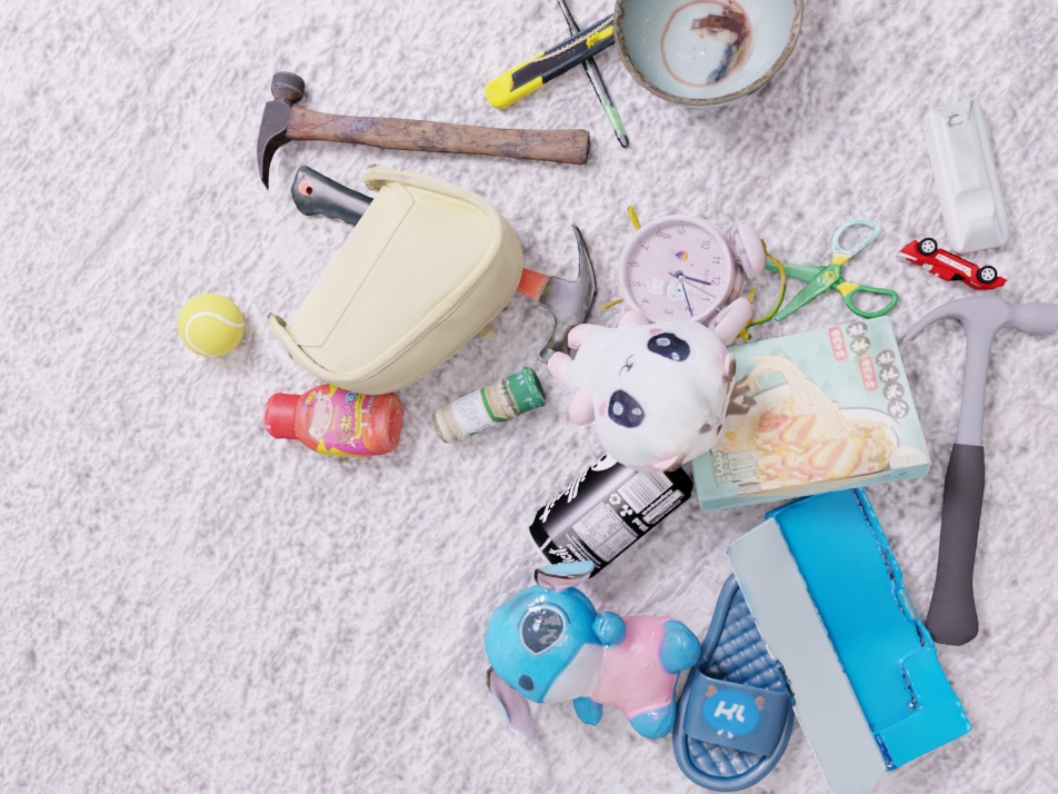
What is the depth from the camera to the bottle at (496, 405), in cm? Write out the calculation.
Opposite edges: (437, 431), (541, 382)
Actual size across the line of sight ≈ 11.1 cm
Size in pixels = √((541 − 437)² + (431 − 382)²) = 115 px
Focal length ≈ 1020 px
Distance from the camera = focal length × actual size ÷ size in pixels = 1020 × 11.1 ÷ 115 = 98.5 cm
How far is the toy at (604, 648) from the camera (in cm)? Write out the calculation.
Opposite edges: (484, 647), (699, 647)
Actual size across the line of sight ≈ 19.6 cm
Size in pixels = 699 − 484 = 215 px
Distance from the camera = focal length × actual size ÷ size in pixels = 1020 × 19.6 ÷ 215 = 93.0 cm
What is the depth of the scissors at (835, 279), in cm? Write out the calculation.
Opposite edges: (780, 307), (894, 307)
Actual size across the line of sight ≈ 10.5 cm
Size in pixels = 894 − 780 = 114 px
Distance from the camera = focal length × actual size ÷ size in pixels = 1020 × 10.5 ÷ 114 = 93.9 cm
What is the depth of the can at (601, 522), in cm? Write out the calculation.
Opposite edges: (562, 562), (679, 468)
Actual size across the line of sight ≈ 13.9 cm
Size in pixels = √((679 − 562)² + (562 − 468)²) = 150 px
Distance from the camera = focal length × actual size ÷ size in pixels = 1020 × 13.9 ÷ 150 = 94.5 cm
